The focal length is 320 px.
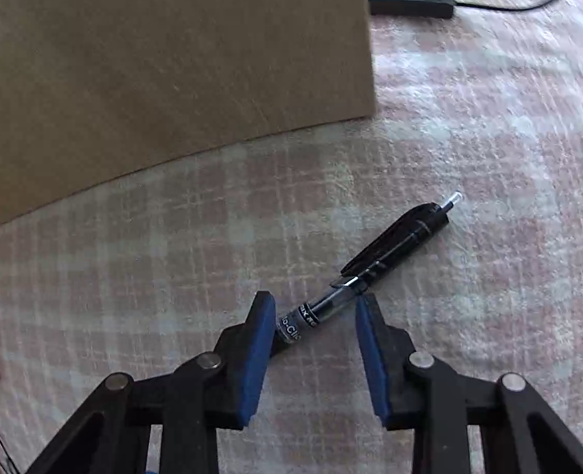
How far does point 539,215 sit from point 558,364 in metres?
0.076

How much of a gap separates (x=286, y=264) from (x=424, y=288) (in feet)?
0.206

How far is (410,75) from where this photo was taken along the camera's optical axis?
0.139m

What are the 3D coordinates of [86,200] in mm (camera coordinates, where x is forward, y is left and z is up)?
(186, 144, 23)

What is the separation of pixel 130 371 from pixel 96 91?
0.503ft

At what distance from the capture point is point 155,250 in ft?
0.540

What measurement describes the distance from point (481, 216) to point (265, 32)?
11.9 centimetres

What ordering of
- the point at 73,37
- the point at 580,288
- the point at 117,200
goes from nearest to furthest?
the point at 73,37 → the point at 580,288 → the point at 117,200

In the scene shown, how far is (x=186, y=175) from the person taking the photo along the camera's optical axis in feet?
0.540

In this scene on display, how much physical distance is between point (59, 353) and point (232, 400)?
20.7cm

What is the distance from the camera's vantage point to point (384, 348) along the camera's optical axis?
9.1 cm

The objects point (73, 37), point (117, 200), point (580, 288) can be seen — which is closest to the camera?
point (73, 37)

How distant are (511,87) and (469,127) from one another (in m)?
0.040

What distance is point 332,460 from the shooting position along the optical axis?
0.419ft

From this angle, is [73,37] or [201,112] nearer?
[73,37]

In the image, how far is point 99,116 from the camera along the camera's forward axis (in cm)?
12.5

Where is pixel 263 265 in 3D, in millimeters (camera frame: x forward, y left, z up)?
(147, 13, -14)

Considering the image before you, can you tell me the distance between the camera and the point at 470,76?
13.0cm

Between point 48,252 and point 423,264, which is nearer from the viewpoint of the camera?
point 423,264

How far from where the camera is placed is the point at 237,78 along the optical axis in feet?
0.384

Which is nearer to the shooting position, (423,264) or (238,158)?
(423,264)

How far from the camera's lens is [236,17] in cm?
8.9

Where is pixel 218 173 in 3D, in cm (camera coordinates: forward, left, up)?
(15.9, 3.8, 3.3)
